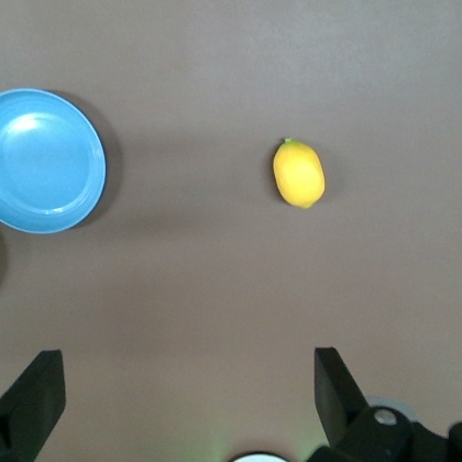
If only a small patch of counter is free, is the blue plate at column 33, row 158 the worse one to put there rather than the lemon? Yes
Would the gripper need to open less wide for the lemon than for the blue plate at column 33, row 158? Yes
